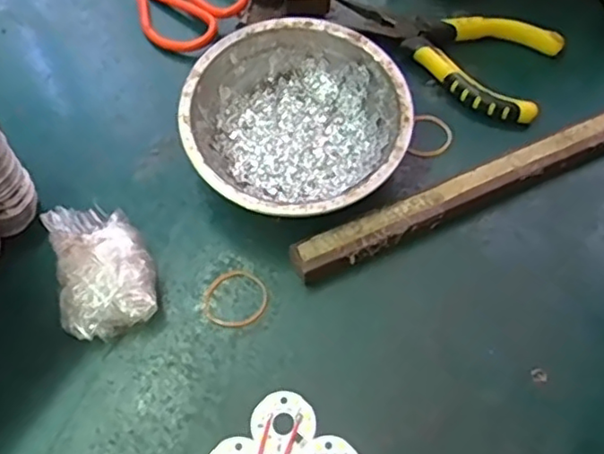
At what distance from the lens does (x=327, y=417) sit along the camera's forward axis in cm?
30.5

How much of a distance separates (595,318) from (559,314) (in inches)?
0.74

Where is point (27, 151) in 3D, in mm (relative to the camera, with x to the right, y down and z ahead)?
(-169, -47, 382)

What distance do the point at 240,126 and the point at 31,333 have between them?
6.58 inches

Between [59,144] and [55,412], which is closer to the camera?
[55,412]

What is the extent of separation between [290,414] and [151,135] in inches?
7.65

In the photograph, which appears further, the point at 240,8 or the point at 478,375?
the point at 240,8

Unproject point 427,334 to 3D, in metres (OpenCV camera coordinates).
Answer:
(0.066, 0.057, 0.325)

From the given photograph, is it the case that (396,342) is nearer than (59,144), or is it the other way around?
(396,342)

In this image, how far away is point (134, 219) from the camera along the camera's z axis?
0.360 metres

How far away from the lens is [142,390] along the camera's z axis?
31.3cm

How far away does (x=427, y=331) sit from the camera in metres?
0.326

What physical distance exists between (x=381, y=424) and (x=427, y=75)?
0.229m

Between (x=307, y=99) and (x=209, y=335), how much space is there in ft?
0.529

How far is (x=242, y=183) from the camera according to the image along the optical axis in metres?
0.361

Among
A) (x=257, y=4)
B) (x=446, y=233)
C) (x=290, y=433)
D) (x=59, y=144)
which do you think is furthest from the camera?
(x=257, y=4)

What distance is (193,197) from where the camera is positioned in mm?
368

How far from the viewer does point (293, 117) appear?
1.257ft

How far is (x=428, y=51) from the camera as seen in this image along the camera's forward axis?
39.9 centimetres

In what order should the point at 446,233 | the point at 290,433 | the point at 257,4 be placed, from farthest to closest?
the point at 257,4 → the point at 446,233 → the point at 290,433

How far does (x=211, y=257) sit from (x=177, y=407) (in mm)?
84

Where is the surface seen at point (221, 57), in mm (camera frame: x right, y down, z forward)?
(-48, -100, 366)

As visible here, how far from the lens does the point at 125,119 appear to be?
1.303ft
